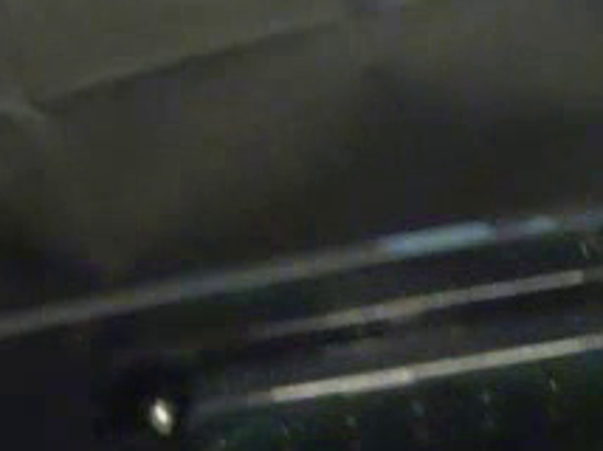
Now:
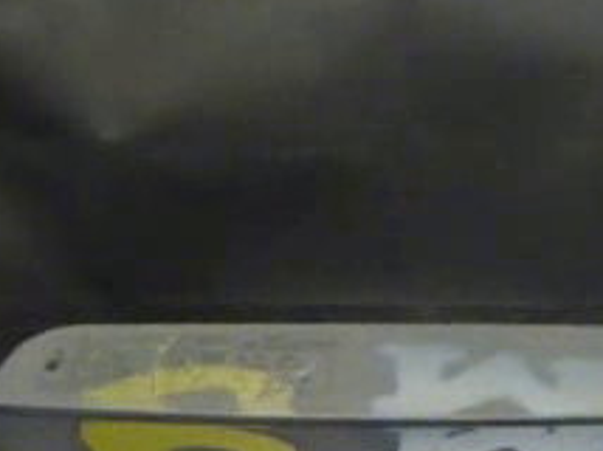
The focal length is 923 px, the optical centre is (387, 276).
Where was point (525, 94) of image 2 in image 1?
[527, 153]
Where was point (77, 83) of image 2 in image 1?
[67, 212]
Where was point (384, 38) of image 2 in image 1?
[370, 120]
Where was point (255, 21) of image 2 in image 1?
[232, 123]
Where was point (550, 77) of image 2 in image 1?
[550, 132]
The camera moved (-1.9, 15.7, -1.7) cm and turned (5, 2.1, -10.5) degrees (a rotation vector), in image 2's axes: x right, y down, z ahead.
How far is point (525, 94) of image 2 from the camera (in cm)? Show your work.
In image 1: (527, 153)
Lens distortion: too large to triangulate
Depth by eye ≈ 81.5 cm
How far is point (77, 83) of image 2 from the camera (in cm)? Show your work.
In image 1: (67, 212)
Lens distortion: too large to triangulate
Depth by eye ≈ 82.3 cm
